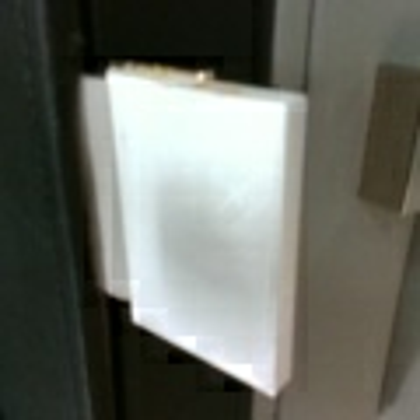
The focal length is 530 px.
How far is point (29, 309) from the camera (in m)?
0.12
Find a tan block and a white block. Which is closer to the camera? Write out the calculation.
Tan block: at (393, 141), depth ≈ 13.1 cm
White block: at (204, 229), depth ≈ 7.5 cm
Compare the depths: 7.5 < 13.1
Closer: white block
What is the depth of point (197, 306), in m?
0.08
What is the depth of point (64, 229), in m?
0.10
